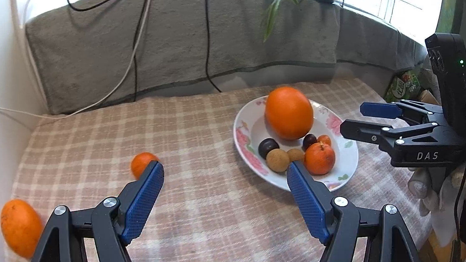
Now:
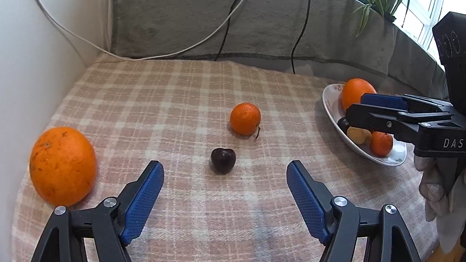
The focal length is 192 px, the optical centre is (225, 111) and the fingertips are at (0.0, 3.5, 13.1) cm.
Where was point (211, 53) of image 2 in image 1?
[131, 93]
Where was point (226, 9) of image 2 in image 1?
[129, 48]
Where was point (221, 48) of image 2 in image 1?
[136, 87]
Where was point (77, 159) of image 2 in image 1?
[24, 225]
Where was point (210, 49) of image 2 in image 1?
[129, 89]
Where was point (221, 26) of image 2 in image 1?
[130, 66]
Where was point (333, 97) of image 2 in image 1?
[254, 116]
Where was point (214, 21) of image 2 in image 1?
[123, 63]
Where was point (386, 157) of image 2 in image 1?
[327, 175]
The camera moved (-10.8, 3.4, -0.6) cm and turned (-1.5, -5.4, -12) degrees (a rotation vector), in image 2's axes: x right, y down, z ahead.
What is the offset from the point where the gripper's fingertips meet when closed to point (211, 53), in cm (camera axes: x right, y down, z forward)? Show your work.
Same point in image 1: (131, 93)
Lens distortion: too large to triangulate
Depth by eye: about 34.7 cm
Right of the camera: about -2.7 cm
Down from the camera: about -11.0 cm
Offset = (right, down, depth) - fingertips = (-2.7, -11.0, 34.7) - (0.0, 3.5, 13.1) = (-2.7, -14.5, 21.6) cm
Between the fingers? no
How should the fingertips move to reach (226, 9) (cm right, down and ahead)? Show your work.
Same point in image 1: (129, 48)
Lens distortion: too large to triangulate
Depth by eye: about 29.4 cm
Right of the camera: about 0.1 cm
Down from the camera: about -17.5 cm
Offset = (right, down, depth) - fingertips = (0.1, -17.5, 29.4) - (0.0, 3.5, 13.1) = (0.1, -21.0, 16.3) cm
Between the fingers? no
